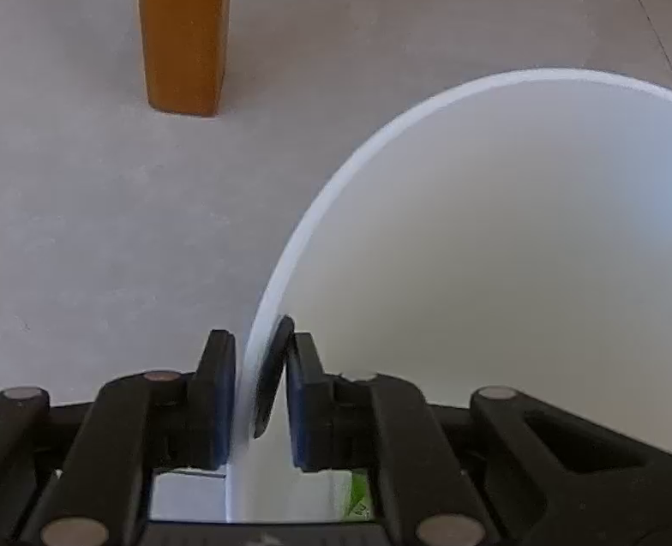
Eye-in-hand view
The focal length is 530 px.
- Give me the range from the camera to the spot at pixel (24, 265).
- 33.1 cm
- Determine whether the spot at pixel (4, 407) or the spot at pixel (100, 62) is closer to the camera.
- The spot at pixel (4, 407)
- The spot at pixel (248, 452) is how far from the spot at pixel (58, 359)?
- 25.5 cm
